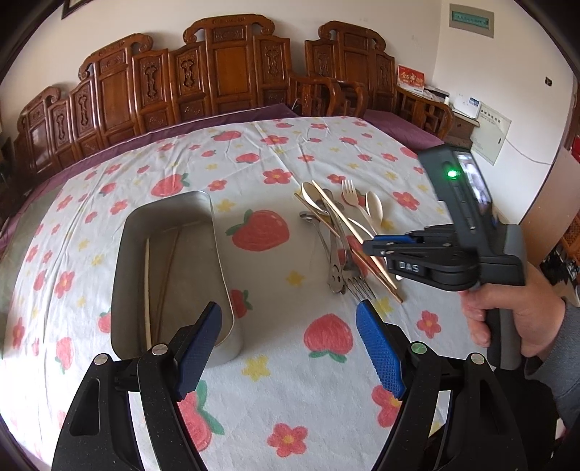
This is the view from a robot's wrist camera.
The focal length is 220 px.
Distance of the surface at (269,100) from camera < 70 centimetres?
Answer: no
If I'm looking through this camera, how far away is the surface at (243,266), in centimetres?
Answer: 26.3
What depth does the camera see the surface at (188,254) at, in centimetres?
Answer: 27.0
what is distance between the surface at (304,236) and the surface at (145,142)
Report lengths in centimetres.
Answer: 103.1
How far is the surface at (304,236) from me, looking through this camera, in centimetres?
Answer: 29.7
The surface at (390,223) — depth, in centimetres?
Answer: 32.3
